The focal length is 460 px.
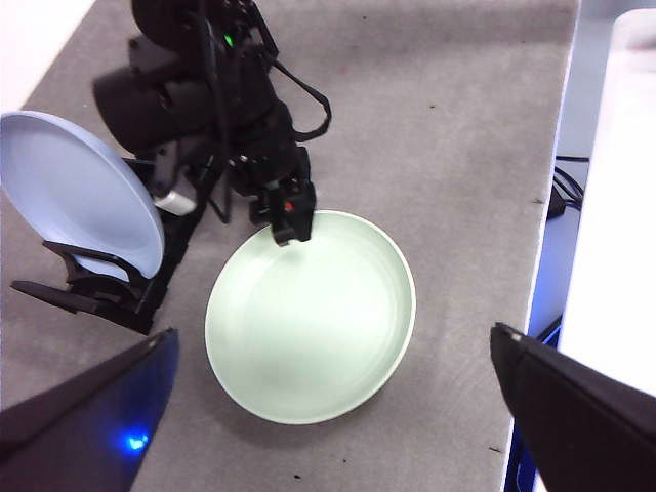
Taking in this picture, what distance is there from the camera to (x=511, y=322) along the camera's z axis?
15.29 inches

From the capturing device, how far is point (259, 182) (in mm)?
402

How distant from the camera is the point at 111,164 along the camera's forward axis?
0.39m

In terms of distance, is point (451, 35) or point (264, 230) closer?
point (264, 230)

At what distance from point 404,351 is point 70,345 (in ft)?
1.22

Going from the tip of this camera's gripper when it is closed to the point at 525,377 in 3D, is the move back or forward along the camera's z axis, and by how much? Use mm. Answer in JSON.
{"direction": "back", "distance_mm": 36}

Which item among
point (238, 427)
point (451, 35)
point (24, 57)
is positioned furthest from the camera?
point (24, 57)

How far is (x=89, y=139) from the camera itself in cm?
38.4

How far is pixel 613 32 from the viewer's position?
1.598 feet

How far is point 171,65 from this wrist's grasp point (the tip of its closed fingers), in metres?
0.25

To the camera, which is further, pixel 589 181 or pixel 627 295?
pixel 589 181

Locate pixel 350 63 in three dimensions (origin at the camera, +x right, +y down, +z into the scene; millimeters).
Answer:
(17, -226, 574)

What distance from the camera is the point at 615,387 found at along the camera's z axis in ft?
0.26

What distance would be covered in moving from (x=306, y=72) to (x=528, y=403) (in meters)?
0.56

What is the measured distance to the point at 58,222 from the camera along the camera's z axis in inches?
19.64

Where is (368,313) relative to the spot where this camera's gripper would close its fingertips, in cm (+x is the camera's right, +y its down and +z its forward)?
(3.0, 3.4, 29.0)

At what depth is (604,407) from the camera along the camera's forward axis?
0.244 feet

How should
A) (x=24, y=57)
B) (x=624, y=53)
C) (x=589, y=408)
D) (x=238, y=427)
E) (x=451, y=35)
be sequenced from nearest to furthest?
(x=589, y=408) < (x=238, y=427) < (x=624, y=53) < (x=451, y=35) < (x=24, y=57)

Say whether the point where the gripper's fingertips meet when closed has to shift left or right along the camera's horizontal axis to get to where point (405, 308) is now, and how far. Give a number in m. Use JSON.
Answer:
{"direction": "right", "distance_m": 0.060}

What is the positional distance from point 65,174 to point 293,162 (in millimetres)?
233

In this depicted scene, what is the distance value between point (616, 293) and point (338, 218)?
0.25m

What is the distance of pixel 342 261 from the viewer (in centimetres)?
45.3

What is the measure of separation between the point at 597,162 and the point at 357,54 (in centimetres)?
30.4

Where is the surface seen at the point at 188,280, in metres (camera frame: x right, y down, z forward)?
(-0.160, 0.036, 0.504)

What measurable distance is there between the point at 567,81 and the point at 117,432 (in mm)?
520

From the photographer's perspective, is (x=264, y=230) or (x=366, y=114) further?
(x=366, y=114)

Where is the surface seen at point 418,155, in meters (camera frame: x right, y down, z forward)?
(0.086, -0.096, 0.485)
